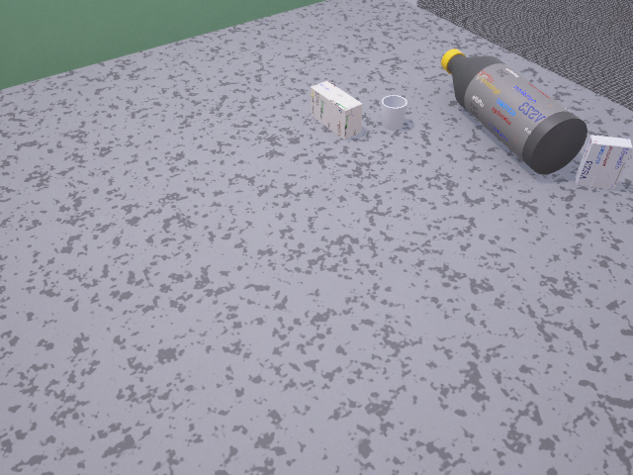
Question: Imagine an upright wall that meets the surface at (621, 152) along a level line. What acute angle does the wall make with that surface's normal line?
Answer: 90 degrees

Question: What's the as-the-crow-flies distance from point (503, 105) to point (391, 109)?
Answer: 0.127 meters

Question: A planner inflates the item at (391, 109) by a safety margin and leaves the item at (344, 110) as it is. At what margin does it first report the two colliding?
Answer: 0.028 meters

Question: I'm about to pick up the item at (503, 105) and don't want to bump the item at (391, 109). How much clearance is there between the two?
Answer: 0.066 meters

